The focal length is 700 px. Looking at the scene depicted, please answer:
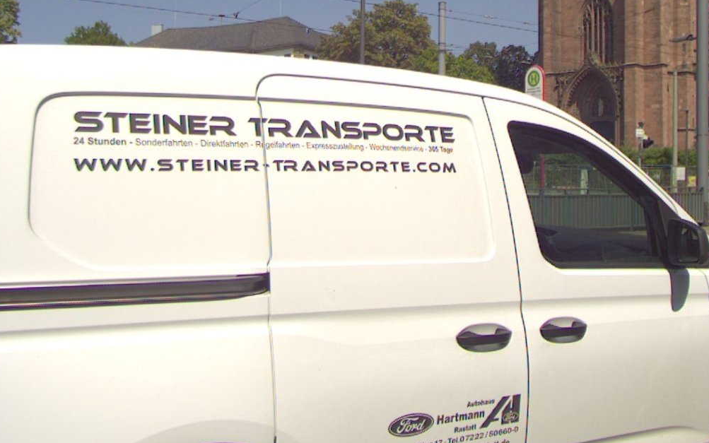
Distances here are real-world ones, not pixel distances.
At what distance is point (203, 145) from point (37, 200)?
455 millimetres

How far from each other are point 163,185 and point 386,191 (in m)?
0.72

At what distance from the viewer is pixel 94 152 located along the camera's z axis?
1.75 metres

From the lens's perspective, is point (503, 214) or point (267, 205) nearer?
point (267, 205)

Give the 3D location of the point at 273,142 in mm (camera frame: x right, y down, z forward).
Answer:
(-245, -228, 2070)

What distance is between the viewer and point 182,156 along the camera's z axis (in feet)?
6.31

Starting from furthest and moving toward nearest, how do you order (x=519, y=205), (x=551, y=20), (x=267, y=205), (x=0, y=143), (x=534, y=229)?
(x=551, y=20) → (x=534, y=229) → (x=519, y=205) → (x=267, y=205) → (x=0, y=143)

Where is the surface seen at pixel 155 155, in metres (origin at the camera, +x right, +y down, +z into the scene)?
(-0.54, -0.17, 1.88)

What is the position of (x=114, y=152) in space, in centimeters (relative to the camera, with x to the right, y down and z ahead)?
(-62, -17, 177)

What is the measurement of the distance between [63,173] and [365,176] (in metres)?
0.90

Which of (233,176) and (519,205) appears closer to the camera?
(233,176)

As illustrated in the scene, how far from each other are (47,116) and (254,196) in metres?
0.60

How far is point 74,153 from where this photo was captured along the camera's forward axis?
1.72m

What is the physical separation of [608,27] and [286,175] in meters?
75.2

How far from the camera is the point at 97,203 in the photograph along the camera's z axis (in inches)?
66.9

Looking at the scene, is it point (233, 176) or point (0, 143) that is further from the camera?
point (233, 176)

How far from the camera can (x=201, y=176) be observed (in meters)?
1.94

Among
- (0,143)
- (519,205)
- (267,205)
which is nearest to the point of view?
(0,143)

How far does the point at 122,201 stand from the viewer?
1.74 meters

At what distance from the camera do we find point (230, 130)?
2.00m

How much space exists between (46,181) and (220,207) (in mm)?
444

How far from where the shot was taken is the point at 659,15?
219 feet

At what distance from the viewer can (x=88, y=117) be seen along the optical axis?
179cm
